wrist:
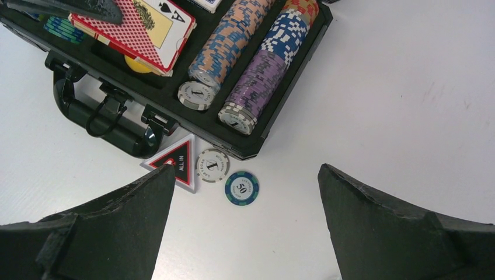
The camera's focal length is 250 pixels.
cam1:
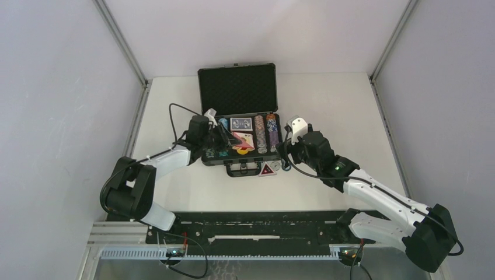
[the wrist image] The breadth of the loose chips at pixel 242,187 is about four centimetres.
